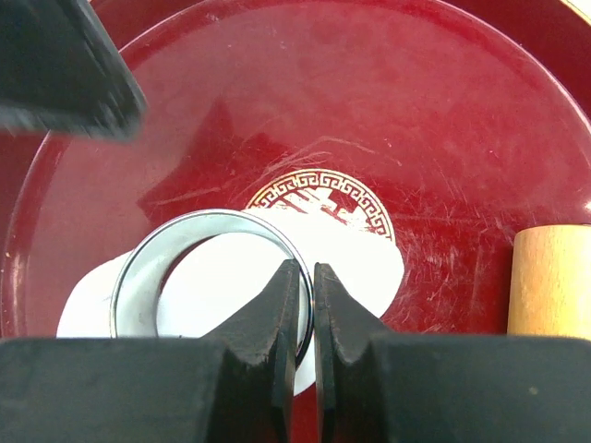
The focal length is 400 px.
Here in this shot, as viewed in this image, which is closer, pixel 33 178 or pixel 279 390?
pixel 279 390

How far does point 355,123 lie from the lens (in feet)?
0.611

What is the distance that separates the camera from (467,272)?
167 millimetres

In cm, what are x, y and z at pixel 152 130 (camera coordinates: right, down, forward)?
(-6.8, -4.3, 19.4)

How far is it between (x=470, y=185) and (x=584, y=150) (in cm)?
5.5

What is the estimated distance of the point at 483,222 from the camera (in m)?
0.171

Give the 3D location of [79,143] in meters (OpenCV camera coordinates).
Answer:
(-0.103, -0.037, 0.196)

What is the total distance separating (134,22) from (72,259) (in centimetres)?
11.8

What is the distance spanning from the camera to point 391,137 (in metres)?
0.183

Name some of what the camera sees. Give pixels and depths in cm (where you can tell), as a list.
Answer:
- metal ring cutter [147, 268]
- dough [359, 258]: 17.1 cm

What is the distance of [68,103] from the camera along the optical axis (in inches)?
3.44

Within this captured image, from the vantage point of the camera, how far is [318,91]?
0.191m

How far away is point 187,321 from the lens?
0.170 metres

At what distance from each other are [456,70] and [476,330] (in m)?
0.120

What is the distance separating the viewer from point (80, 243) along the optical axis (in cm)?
18.4

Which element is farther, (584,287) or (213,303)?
(213,303)

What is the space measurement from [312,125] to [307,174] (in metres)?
0.024

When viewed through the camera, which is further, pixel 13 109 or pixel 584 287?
pixel 584 287
